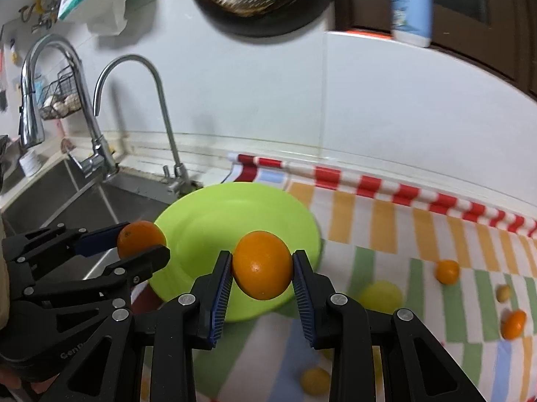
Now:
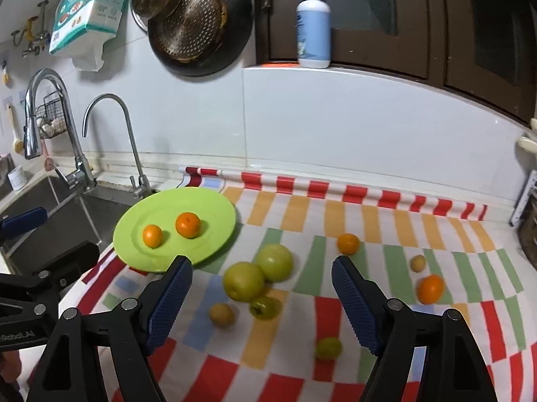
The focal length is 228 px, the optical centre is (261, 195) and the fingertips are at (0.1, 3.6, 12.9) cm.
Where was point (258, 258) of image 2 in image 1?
[359, 294]
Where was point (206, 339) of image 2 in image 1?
out of view
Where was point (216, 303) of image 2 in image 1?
[308, 366]
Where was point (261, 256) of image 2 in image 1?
[367, 294]
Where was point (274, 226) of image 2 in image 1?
[363, 244]
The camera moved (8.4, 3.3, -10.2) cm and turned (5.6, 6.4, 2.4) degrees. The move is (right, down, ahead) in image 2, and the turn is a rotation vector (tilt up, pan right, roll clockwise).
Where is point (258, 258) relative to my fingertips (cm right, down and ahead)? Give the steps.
In image 1: (359, 294)
Lens distortion: too large to triangulate
Depth ~ 27.9 cm
Right of the camera ~ -0.4 cm
Down from the camera ~ 7.9 cm
Offset = (right, down, depth) - fingertips = (-0.4, 7.9, 27.9) - (0.1, 3.6, 12.9) = (-0.5, 4.3, 15.0) cm
Between the fingers? no
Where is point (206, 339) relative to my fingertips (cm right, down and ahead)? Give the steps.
In image 1: out of view, so can't triangulate
Depth ~ 21.1 cm
Right of the camera ~ -6.1 cm
Down from the camera ~ 16.1 cm
Offset = (right, down, depth) - fingertips = (-6.1, 16.1, 21.1) - (0.1, 3.6, 12.9) = (-6.2, 12.5, 8.2) cm
Between the fingers? no
